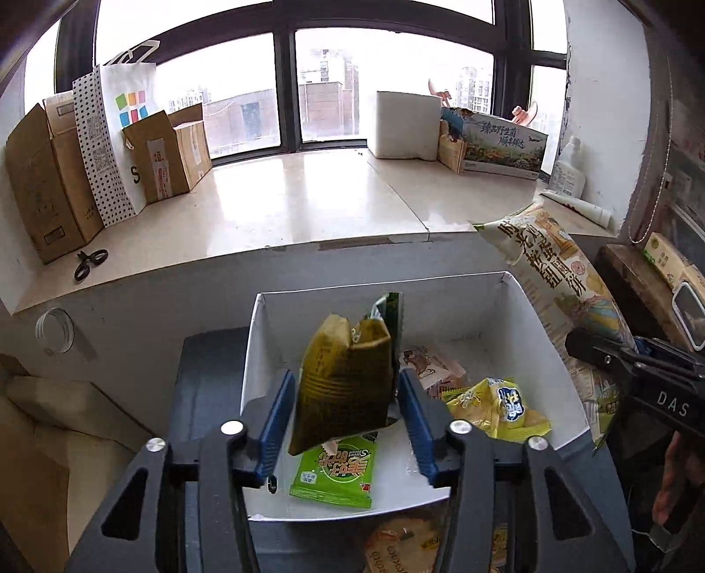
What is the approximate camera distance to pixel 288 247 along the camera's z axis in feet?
1.022

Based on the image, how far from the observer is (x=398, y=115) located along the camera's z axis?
0.514 metres

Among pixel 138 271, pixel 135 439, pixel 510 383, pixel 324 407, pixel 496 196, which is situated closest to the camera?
pixel 324 407

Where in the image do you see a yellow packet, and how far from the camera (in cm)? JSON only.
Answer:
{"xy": [498, 407], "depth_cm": 22.2}

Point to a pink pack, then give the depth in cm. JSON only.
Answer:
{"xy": [433, 367], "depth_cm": 28.8}

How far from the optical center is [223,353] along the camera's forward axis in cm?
35.3

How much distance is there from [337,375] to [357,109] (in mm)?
840

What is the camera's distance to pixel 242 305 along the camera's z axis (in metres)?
0.355

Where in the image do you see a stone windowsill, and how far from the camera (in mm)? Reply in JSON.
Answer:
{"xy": [308, 203], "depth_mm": 397}

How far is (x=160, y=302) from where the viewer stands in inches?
12.65

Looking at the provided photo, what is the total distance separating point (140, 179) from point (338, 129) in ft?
1.900

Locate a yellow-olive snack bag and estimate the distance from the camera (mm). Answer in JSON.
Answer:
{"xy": [345, 379], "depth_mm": 101}

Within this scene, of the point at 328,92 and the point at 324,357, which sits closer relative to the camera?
the point at 324,357

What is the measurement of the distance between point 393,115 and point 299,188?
0.312 m

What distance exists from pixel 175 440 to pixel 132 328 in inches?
8.30

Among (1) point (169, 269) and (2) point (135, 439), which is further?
(2) point (135, 439)

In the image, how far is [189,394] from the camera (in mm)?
304

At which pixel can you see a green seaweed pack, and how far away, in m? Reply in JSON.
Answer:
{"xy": [336, 473], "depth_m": 0.226}

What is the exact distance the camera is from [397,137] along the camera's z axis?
0.556 metres

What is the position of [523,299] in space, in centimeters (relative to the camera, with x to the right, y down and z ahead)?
(19.7, -0.6, 25.8)

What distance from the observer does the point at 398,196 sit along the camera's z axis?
1.361 ft

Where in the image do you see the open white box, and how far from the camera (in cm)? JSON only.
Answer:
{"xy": [506, 291], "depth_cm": 28.8}

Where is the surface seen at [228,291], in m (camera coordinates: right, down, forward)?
(-0.158, -0.019, 0.336)
